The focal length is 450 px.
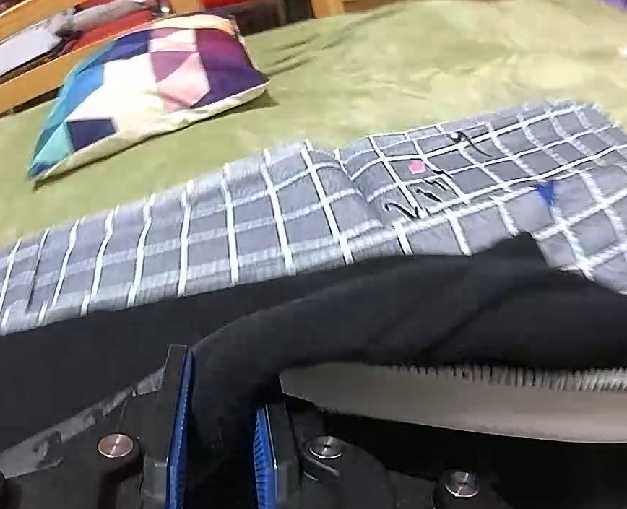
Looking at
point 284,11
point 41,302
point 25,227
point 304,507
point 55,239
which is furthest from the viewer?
point 284,11

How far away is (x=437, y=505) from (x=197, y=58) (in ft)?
2.046

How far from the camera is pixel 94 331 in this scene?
0.992 feet

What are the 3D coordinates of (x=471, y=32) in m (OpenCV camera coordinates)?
(0.295, -0.379, 0.685)

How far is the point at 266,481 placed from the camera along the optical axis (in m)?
0.073

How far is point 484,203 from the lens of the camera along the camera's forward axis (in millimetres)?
338

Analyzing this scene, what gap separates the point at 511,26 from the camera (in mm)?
700

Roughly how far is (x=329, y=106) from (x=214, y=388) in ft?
1.652

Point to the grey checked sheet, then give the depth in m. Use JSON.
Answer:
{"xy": [357, 217], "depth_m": 0.358}

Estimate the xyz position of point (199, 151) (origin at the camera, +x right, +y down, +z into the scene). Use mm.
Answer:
(-134, -124, 516)

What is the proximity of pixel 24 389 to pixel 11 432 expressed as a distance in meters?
0.037

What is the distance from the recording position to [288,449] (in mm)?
80

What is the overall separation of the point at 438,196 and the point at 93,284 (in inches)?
11.95

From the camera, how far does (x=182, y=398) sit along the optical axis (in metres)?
0.089

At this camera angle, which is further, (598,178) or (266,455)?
(598,178)

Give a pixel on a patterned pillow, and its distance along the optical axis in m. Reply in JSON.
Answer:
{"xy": [147, 80], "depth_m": 0.559}

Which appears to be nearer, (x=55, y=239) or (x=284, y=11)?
(x=55, y=239)

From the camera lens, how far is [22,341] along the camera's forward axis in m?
0.300

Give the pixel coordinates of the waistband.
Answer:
(501, 391)

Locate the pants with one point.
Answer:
[394, 325]

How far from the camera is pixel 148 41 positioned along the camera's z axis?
0.622 m
